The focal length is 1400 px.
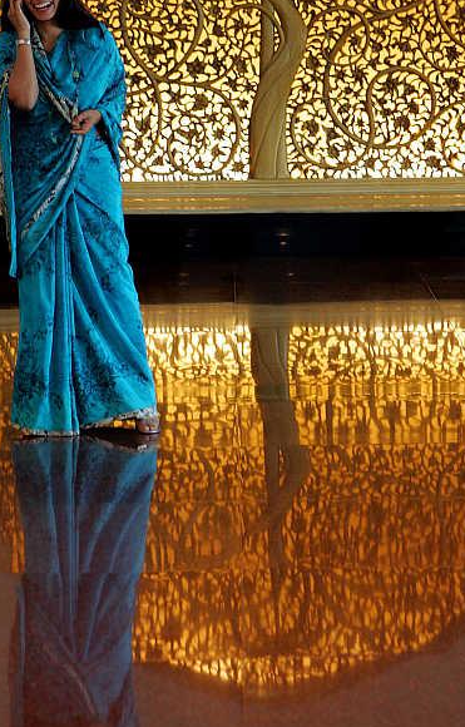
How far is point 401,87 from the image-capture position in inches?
294

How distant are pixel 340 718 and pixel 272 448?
1556 millimetres

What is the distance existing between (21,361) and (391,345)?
5.31 feet

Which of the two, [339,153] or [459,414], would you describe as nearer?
[459,414]

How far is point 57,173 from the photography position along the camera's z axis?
375cm

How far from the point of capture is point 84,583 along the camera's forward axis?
2640 millimetres

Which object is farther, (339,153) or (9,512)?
(339,153)

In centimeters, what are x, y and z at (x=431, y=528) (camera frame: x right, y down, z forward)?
(42, 34, 292)

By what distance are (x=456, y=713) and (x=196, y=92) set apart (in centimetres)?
578

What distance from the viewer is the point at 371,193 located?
7.51 meters

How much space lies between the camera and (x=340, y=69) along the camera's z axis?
7463 millimetres

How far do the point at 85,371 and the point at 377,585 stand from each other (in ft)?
4.84

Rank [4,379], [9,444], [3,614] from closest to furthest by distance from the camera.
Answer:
[3,614] → [9,444] → [4,379]

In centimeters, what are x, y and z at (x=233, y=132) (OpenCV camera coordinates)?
(1, -125, 751)

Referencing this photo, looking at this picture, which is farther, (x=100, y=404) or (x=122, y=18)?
(x=122, y=18)

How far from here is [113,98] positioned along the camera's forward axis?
3.80 meters

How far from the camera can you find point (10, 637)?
2393 mm

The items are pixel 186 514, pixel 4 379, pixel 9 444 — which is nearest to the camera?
pixel 186 514

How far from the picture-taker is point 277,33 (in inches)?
291

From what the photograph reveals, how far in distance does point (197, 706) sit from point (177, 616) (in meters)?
0.36

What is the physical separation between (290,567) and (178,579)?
219mm

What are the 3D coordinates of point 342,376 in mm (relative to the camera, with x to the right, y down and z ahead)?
(353, 42, 4470)

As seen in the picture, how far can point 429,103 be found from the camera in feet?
24.6
